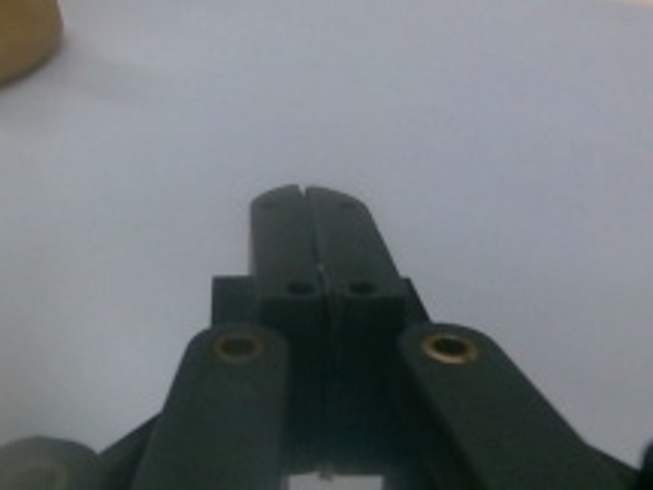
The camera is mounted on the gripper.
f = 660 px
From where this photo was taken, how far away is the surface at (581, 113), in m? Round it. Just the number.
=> 0.27
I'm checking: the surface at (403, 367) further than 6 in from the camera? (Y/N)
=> N
